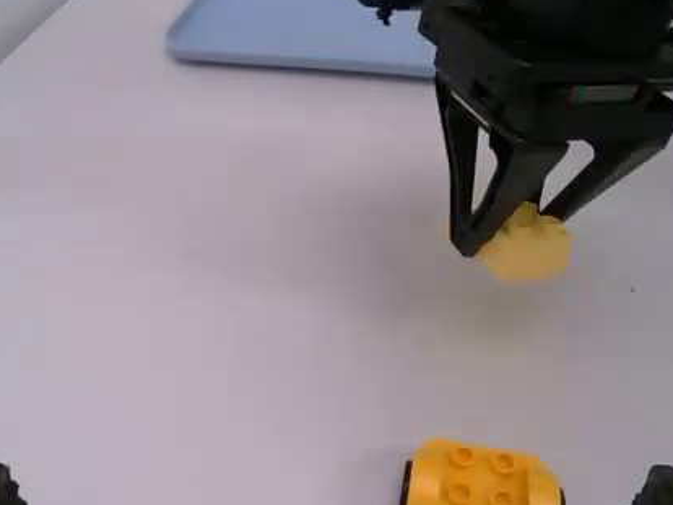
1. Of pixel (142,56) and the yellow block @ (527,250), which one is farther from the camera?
pixel (142,56)
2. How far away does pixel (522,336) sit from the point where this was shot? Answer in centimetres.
~32.1 cm
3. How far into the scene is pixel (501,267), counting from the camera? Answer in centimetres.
~28.2 cm
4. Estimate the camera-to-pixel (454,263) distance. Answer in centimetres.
~35.8 cm
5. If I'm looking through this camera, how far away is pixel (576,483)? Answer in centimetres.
~26.6 cm
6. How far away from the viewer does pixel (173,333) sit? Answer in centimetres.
~32.7 cm
